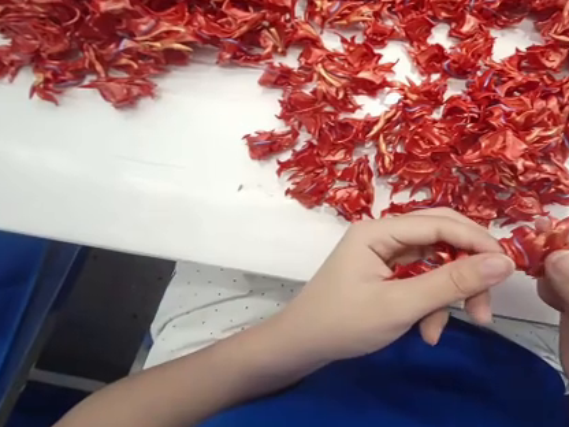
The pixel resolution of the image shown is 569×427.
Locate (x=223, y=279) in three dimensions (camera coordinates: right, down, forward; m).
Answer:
(-0.044, 0.066, 0.389)

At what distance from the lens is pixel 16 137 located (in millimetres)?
336

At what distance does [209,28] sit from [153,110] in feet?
0.278

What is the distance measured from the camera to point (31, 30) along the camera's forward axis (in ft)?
0.989

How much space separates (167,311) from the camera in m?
0.429

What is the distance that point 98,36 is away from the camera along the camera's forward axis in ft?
1.011

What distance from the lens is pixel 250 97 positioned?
0.303 meters

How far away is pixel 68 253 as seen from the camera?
57.3cm

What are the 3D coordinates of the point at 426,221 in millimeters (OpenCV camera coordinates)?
(66, 5, 194)

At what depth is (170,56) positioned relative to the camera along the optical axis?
0.303 m

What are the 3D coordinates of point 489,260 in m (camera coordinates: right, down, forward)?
(0.087, 0.027, 0.176)

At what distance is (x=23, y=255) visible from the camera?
0.548m

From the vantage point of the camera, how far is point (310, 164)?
0.276 m
